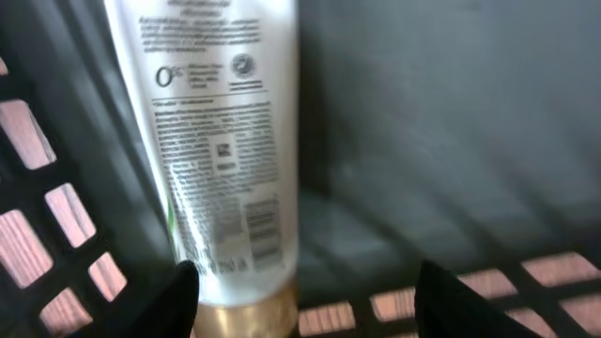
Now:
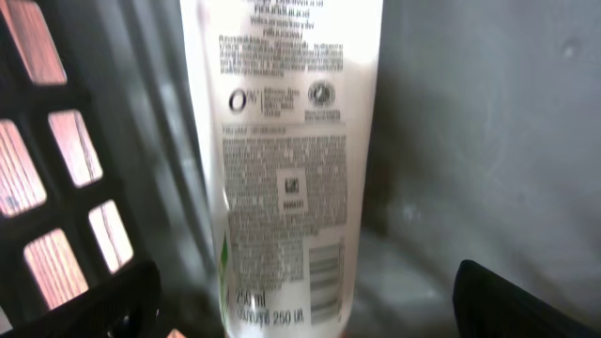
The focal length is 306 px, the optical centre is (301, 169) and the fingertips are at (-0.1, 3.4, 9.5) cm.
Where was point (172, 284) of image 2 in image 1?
[139, 257]
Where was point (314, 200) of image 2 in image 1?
[245, 161]
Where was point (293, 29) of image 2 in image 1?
[210, 8]
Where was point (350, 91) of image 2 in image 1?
[270, 61]
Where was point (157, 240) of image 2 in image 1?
[120, 218]
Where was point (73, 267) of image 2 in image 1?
[36, 245]
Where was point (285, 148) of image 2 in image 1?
[214, 117]
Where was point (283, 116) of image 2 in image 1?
[209, 88]
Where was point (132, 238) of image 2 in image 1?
[94, 217]
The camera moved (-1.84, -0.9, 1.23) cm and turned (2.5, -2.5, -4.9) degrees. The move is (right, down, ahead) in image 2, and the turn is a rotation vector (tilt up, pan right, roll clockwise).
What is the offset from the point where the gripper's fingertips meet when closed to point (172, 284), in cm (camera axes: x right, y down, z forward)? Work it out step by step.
Same point in image 1: (139, 257)
Lens distortion: small
Without the rotation = (139, 257) rotated by (-2.5, 2.5, 4.9) degrees = (146, 256)
Shift in y = 256 - 284 = -28 px
Pixels from centre = 256 - 169 = 87 px
Depth = (focal length * move down - pixels from centre * move ahead) / shift = (306 * (-0.9) - 87 * 1.23) / (-28) = (-275.4 - 107.01) / (-28) = -382.41 / (-28) = 13.7 cm
Right of the camera = (x - centre x) * depth / focal length = (172 - 301) * 13.7 / 306 = -5.8 cm
Down from the camera = (y - centre y) * depth / focal length = (284 - 169) * 13.7 / 306 = 5.1 cm
From the fingertips = (right, down, depth) - fingertips = (-5.8, 5.1, 13.7) - (-0.1, 3.4, 9.5) = (-5.7, 1.7, 4.2) cm
Between the fingers? no
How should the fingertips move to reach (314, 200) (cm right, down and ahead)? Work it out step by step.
Same point in image 1: (245, 161)
Lens distortion: small
Without the rotation = (245, 161) rotated by (-2.5, 2.5, 4.9) degrees = (259, 170)
Shift in x = 259 - 314 = -55 px
Pixels from centre = 259 - 301 = -42 px
Depth = (focal length * move right - pixels from centre * move ahead) / shift = (306 * (-1.84) - (-42) * 1.23) / (-55) = (-563.04 - (-51.66)) / (-55) = -511.38 / (-55) = 9.3 cm
Right of the camera = (x - centre x) * depth / focal length = (314 - 301) * 9.3 / 306 = 0.4 cm
Down from the camera = (y - centre y) * depth / focal length = (200 - 169) * 9.3 / 306 = 0.9 cm
From the fingertips = (right, down, depth) - fingertips = (0.4, 0.9, 9.3) - (-0.1, 3.4, 9.5) = (0.5, -2.5, -0.2) cm
Between the fingers? no
